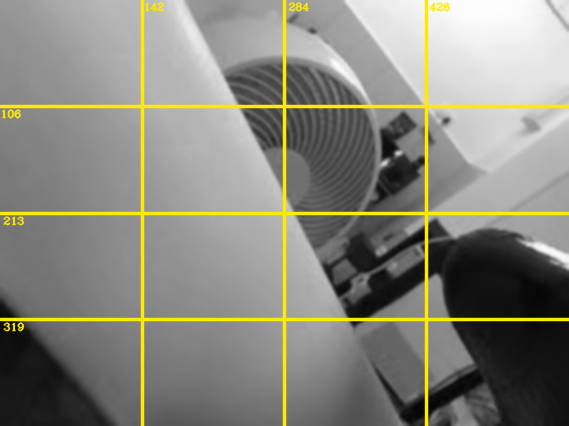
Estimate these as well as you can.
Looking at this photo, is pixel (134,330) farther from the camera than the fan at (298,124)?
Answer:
nope
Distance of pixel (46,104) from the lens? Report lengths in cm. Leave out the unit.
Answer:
5.6
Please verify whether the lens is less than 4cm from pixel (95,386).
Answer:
nope
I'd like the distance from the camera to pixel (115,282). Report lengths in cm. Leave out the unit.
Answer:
6.3
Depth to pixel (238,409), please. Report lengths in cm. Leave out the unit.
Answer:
7.3
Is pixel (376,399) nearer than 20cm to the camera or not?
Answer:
yep
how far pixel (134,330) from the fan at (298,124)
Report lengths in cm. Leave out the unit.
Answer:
59.5
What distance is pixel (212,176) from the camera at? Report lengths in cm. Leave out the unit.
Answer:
6.7
